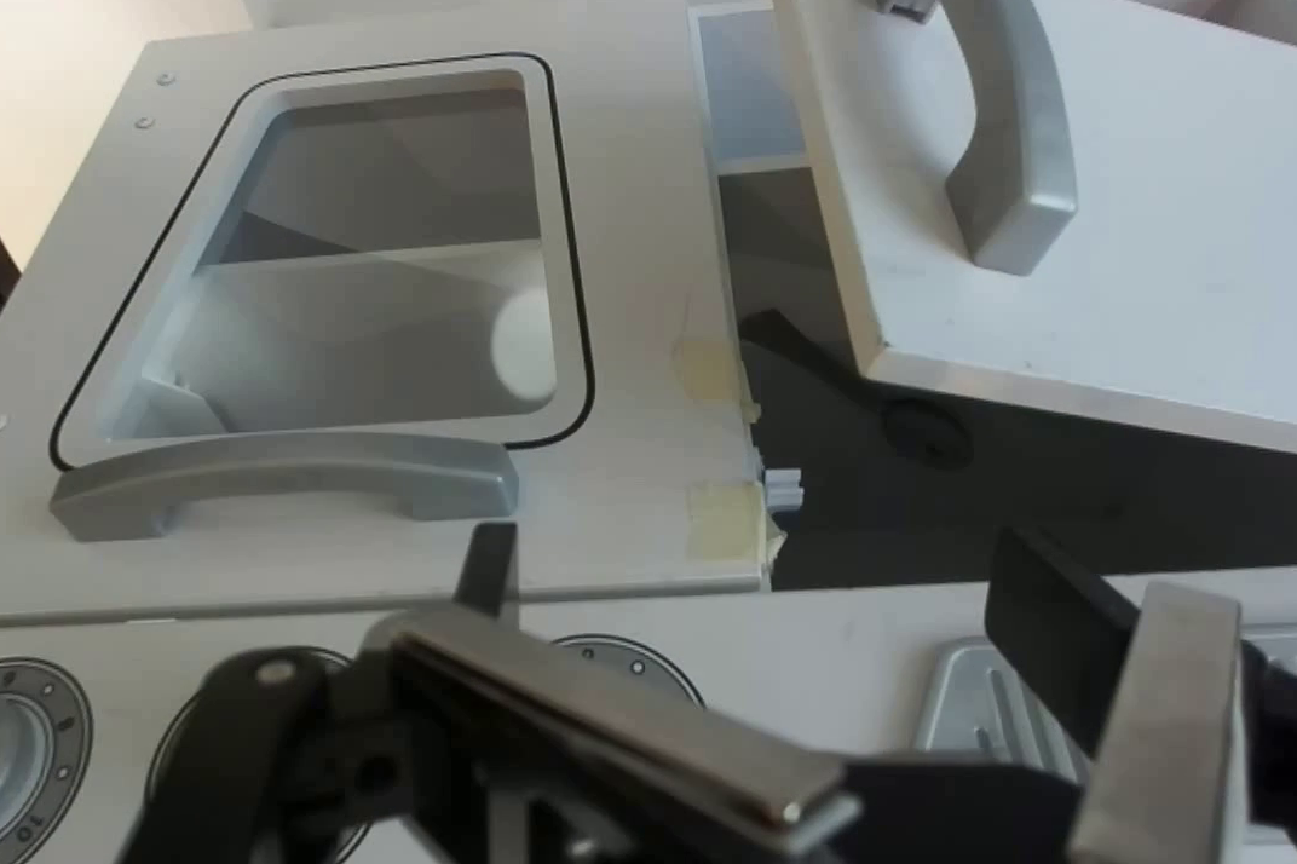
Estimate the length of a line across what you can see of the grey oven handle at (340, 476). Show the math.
Physical span ≈ 12.3 cm
Opposite edges: (54, 494), (513, 466)
Span in the image = sqrt((513 - 54)^2 + (494 - 466)^2) = 460 px
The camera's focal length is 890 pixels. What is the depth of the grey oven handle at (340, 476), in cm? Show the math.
Distance = focal length * physical span / span in the image = 890 * 12.3 / 460 = 23.8 cm
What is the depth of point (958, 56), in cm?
23.7
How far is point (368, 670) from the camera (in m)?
0.118
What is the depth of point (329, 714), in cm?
11.2
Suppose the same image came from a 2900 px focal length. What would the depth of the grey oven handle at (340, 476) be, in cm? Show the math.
Distance = focal length * physical span / span in the image = 2900 * 12.3 / 460 = 77.5 cm
